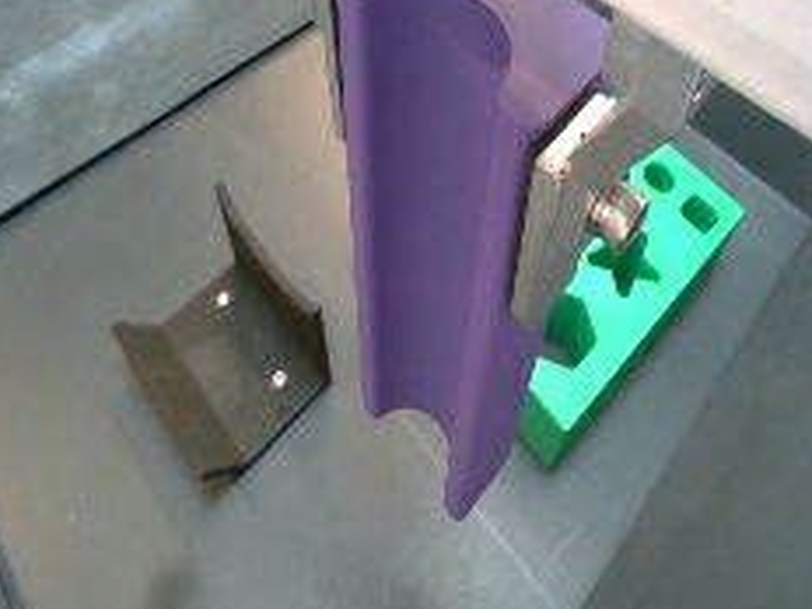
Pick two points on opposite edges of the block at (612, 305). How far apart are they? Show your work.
Actual size ~ 23.4 cm
Edge pixels: (525, 438), (701, 173)
Size in pixels = sqrt((701 - 525)**2 + (438 - 173)**2) = 318 px
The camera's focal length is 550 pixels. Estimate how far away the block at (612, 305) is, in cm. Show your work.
Depth = focal length * actual size / size in pixels = 550 * 23.4 / 318 = 40.5 cm
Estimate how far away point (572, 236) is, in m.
0.111
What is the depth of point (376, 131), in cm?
14.8
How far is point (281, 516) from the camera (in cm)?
37.2
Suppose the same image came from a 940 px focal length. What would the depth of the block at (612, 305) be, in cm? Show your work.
Depth = focal length * actual size / size in pixels = 940 * 23.4 / 318 = 69.2 cm
